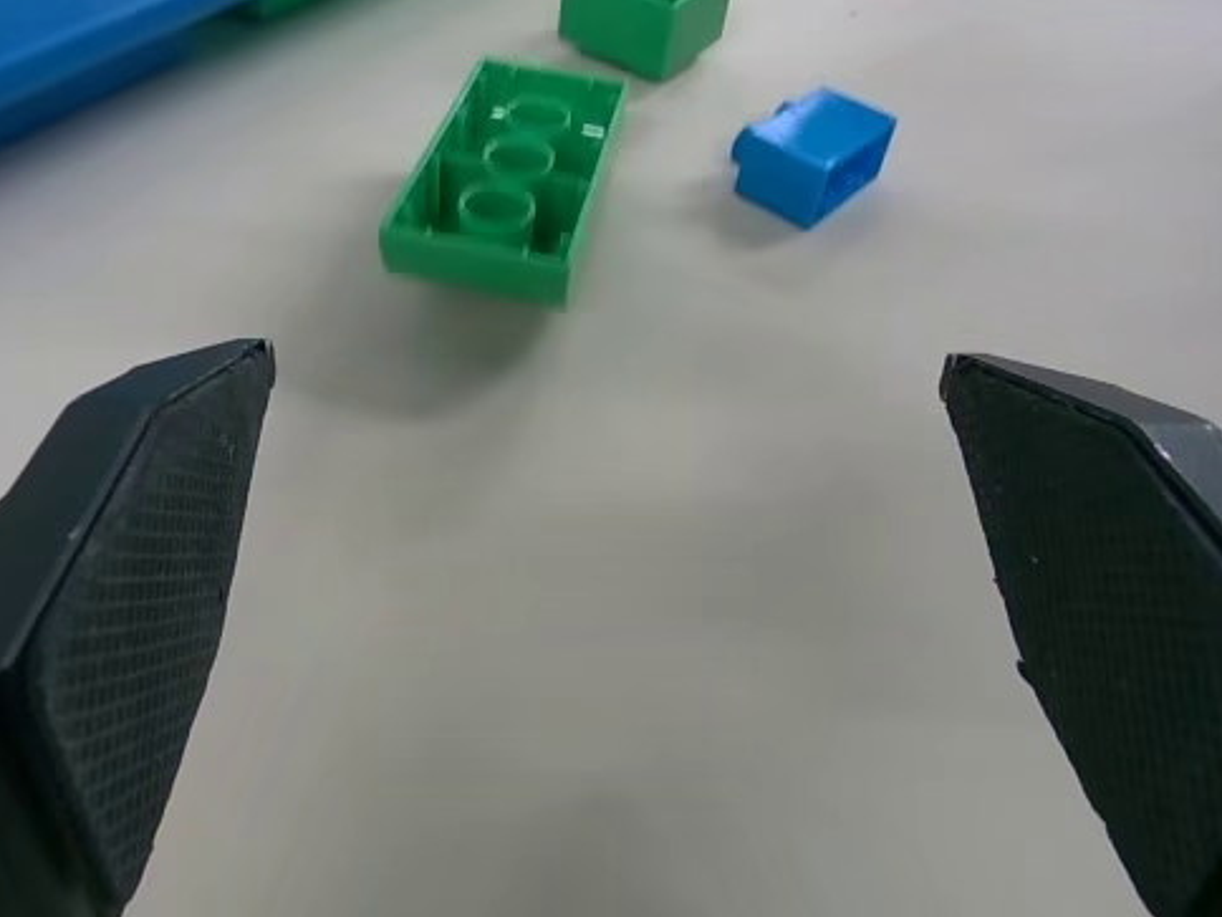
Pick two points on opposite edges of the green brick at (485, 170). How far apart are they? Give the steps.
True span ~ 3.2 cm
Edges: (424, 154), (598, 200)
Span in pixels = sqrt((598 - 424)**2 + (200 - 154)**2) = 180 px
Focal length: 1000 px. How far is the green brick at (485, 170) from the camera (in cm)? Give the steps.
Depth = focal length * true span / span in pixels = 1000 * 3.2 / 180 = 17.8 cm
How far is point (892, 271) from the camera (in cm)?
19.9
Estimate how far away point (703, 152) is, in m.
0.23
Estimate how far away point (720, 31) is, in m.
0.26
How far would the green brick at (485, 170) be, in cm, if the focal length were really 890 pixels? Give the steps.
Depth = focal length * true span / span in pixels = 890 * 3.2 / 180 = 15.8 cm
